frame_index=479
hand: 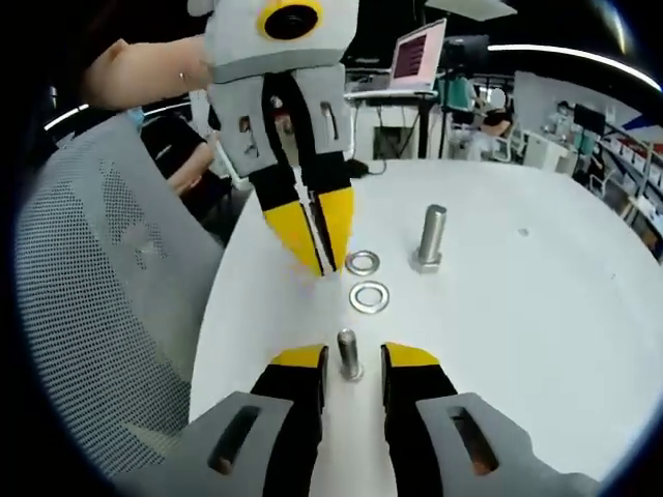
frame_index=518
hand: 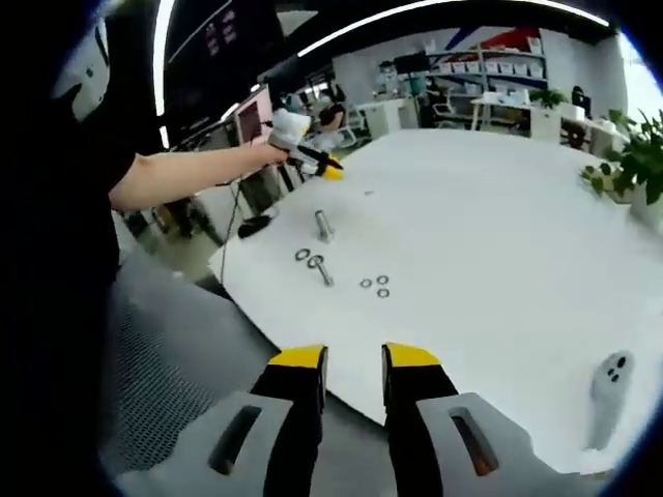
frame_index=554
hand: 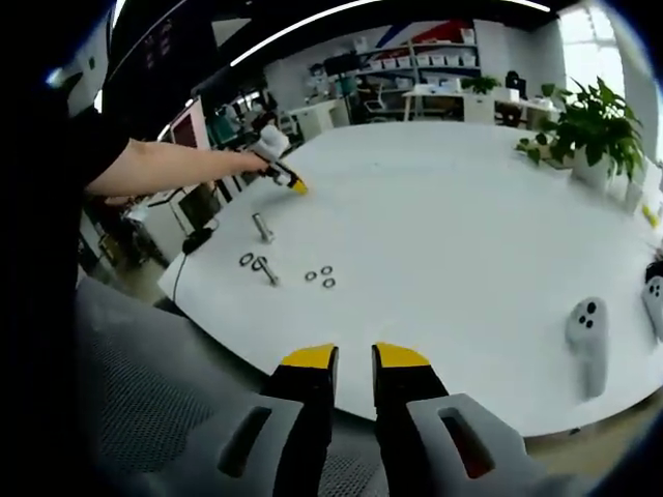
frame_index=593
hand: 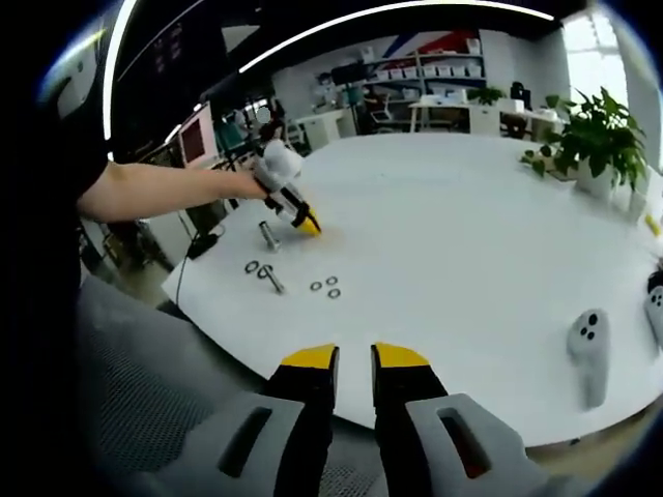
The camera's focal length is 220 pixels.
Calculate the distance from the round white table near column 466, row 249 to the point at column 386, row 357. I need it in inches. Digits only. 12.0
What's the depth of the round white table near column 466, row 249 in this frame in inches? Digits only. 12.9
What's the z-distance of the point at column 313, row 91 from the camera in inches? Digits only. 182.8
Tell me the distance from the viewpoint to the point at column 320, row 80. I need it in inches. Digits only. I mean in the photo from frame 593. 170.1
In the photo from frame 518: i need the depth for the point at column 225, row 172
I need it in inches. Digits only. 14.2
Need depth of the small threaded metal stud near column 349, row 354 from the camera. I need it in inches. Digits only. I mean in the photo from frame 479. 4.4
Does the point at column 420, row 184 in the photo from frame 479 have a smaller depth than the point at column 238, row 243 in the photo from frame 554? yes
